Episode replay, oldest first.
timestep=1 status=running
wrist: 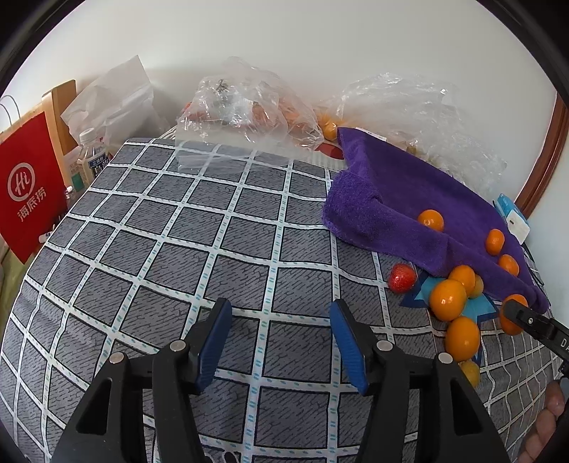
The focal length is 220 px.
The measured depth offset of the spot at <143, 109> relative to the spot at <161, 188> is 0.123 meters.
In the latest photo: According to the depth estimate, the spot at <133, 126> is 0.305 meters from the camera.
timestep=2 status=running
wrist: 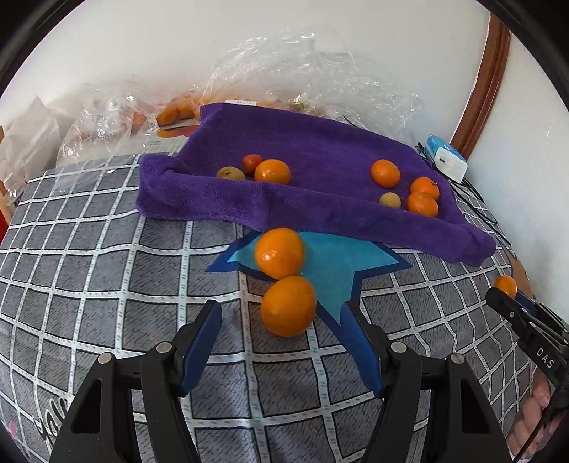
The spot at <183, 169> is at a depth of 0.157 meters.
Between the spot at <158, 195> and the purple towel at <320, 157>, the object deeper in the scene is the purple towel at <320, 157>.
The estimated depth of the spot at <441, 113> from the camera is 0.403 meters.
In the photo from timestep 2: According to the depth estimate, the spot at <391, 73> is 0.336 meters from the camera.
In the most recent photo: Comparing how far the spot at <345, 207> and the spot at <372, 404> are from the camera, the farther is the spot at <345, 207>.
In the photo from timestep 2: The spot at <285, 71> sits 0.309 meters from the camera.
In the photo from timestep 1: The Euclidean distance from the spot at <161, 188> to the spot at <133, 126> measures 0.281 meters.
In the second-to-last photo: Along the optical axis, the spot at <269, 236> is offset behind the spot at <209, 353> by 0.091 meters.
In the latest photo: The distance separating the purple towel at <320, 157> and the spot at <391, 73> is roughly 0.353 meters.
